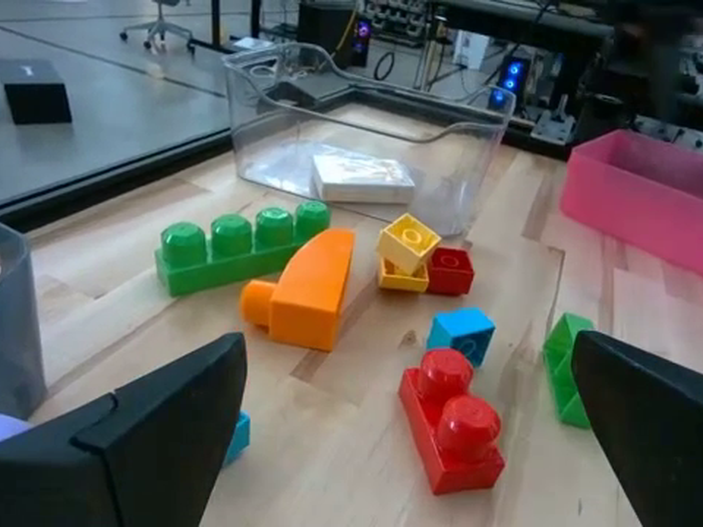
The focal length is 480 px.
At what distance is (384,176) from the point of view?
417 mm

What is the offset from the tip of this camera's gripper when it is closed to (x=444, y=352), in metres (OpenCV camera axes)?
(0.032, 0.025, 0.129)

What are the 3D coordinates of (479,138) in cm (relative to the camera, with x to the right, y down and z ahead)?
(10.5, -10.2, 38.3)

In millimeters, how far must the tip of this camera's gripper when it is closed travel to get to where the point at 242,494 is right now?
137

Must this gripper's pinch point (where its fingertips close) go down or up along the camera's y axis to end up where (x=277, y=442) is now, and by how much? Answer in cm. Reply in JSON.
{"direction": "down", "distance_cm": 6.5}

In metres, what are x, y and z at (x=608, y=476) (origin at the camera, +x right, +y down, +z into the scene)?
(0.129, 0.107, 0.230)

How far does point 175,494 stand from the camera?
0.250 ft

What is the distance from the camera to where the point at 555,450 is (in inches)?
9.43

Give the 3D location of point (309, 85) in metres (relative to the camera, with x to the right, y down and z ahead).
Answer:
(-0.053, -0.231, 0.620)

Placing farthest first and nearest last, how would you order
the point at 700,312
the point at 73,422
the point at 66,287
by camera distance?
the point at 700,312 > the point at 66,287 > the point at 73,422

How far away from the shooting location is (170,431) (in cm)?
7.5

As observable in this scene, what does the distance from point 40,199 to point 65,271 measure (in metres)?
0.074

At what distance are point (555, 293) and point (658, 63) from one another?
0.172 meters

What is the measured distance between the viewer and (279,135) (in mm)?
416

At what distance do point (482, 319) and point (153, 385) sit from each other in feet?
0.724

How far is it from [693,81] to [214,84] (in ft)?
10.789

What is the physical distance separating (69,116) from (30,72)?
315mm

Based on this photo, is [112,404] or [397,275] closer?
[112,404]

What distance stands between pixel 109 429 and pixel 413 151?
35.2 centimetres

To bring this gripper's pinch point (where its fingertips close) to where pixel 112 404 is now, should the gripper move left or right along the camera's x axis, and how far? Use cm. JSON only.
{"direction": "left", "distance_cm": 5.1}

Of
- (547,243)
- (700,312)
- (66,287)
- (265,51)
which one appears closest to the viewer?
(66,287)

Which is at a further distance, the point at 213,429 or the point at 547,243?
the point at 547,243

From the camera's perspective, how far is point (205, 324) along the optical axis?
0.287 meters

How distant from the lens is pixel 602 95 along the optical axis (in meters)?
0.613

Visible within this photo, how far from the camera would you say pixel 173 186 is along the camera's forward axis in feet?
1.418

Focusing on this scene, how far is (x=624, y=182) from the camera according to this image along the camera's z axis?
1.451 ft

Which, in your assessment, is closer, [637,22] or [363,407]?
[363,407]
